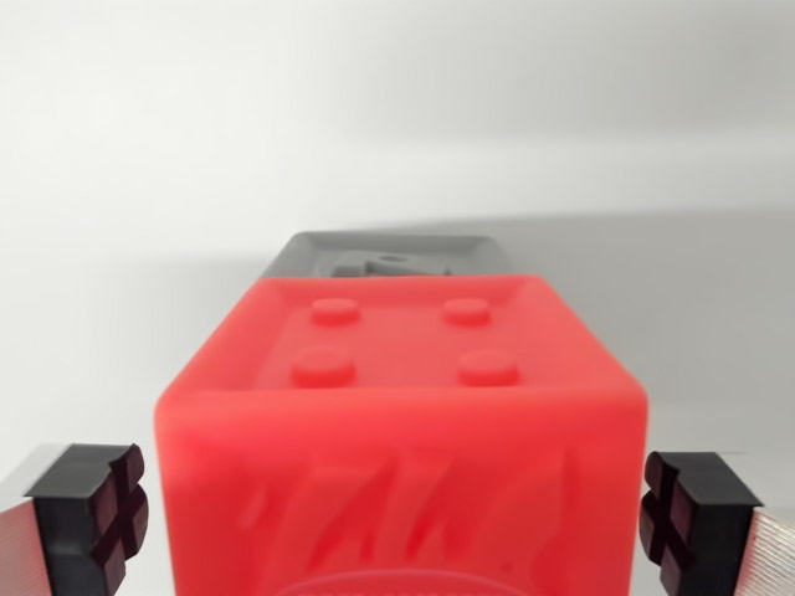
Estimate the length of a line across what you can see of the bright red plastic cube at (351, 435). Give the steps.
Actual span: about 5.5 cm
Opposite edges: (158, 435), (644, 435)
Span in pixels = 644 - 158 = 486 px
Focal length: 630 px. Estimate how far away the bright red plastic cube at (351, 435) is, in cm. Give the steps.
Depth = focal length * actual span / span in pixels = 630 * 5.5 / 486 = 7.1 cm
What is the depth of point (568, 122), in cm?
16.3
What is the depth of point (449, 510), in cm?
7.4
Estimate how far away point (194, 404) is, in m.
0.07
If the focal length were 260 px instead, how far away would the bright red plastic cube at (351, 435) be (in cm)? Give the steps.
Depth = focal length * actual span / span in pixels = 260 * 5.5 / 486 = 2.9 cm
